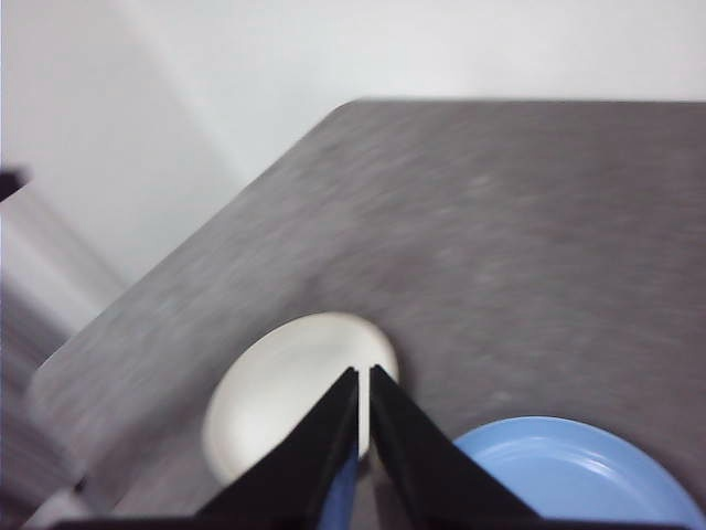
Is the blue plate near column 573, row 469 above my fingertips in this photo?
No.
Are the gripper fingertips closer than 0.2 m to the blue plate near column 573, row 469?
No.
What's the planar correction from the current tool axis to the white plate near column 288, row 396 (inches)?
Go 3.0 in to the left and 9.6 in down.
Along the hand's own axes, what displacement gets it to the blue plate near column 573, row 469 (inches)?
In the end effector's frame, the offset from the fingertips to the blue plate near column 573, row 469 is 6.1 in to the right, 8.0 in down and 7.3 in forward.
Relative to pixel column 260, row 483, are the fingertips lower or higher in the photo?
In the photo, the fingertips appear higher than pixel column 260, row 483.
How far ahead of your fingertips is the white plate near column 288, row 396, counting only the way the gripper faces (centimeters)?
Roughly 32.8 cm.
